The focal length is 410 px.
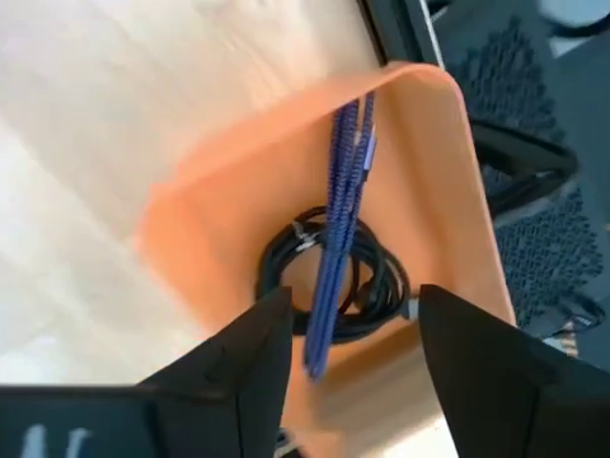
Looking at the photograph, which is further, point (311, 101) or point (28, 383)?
point (28, 383)

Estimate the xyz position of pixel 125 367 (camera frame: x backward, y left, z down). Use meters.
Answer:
(-0.235, 0.102, 0.079)

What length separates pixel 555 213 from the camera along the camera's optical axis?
55.5cm

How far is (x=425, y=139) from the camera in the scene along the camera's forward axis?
0.587 ft

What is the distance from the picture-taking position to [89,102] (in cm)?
16.7

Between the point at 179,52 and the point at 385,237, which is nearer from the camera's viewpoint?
the point at 179,52

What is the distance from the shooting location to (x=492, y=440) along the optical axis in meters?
0.069

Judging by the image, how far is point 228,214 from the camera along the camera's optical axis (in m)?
0.201

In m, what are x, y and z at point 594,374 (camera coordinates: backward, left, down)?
(-0.060, -0.044, 0.022)

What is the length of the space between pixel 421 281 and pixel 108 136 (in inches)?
6.95

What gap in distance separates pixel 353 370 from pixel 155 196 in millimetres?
154

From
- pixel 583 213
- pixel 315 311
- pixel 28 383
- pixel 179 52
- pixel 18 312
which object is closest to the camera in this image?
pixel 179 52

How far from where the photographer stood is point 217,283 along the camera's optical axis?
0.217 metres

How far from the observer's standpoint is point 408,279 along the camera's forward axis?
0.215 meters

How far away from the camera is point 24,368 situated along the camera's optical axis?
224 millimetres

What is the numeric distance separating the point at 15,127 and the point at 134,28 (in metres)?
0.063

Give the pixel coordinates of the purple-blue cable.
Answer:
(342,218)

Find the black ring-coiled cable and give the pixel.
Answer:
[381, 290]

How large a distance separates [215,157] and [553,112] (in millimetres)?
532
